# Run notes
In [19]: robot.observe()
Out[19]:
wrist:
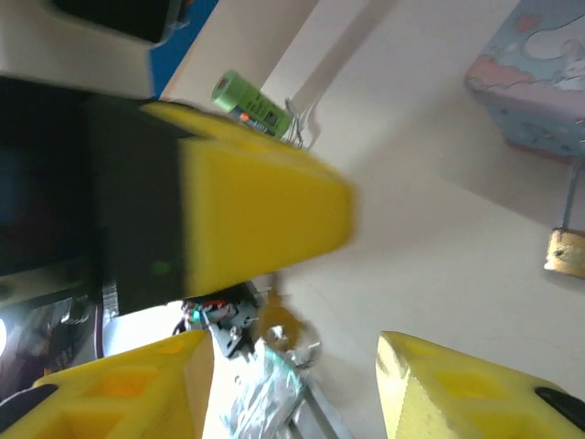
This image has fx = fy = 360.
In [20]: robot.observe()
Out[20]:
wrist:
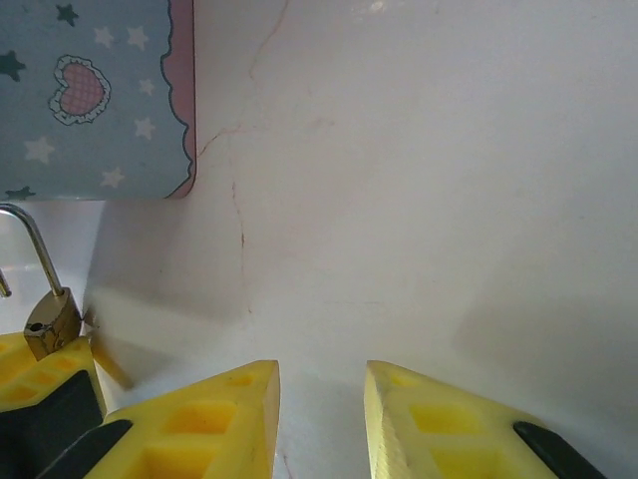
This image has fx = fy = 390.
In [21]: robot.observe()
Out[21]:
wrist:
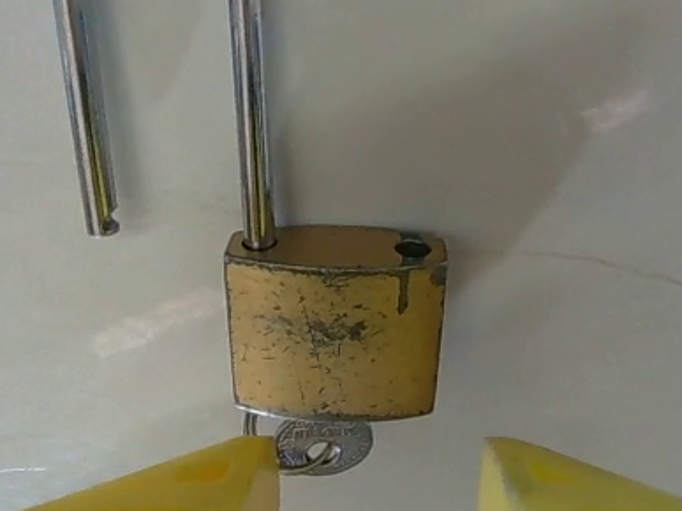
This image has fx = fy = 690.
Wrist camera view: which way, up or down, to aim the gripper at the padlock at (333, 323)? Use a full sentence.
To point straight at the padlock at (333, 323), the robot's hand shifts in its camera picture up.
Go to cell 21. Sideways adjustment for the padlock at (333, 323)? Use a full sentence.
I need to move sideways to line up with the padlock at (333, 323), and the move is 6 mm left.
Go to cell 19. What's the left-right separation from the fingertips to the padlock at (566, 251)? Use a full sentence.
Taken left-right from the claw, the padlock at (566, 251) is located 159 mm right.
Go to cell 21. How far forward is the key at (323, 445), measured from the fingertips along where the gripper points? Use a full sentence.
Along the tool axis, the key at (323, 445) sits beyond the tool tip by 13 mm.
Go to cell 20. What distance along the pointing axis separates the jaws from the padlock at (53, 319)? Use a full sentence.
Along the tool axis, the padlock at (53, 319) sits beyond the tool tip by 76 mm.
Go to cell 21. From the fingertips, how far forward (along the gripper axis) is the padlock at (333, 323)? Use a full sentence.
Looking down the gripper's axis, the fingertips are behind the padlock at (333, 323) by 6 mm.
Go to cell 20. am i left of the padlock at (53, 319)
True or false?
false
